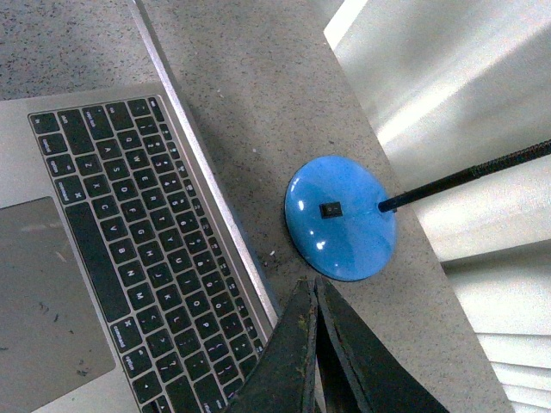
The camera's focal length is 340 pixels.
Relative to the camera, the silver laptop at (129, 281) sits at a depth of 25.9 cm.
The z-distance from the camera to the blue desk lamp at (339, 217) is 34.6 cm.
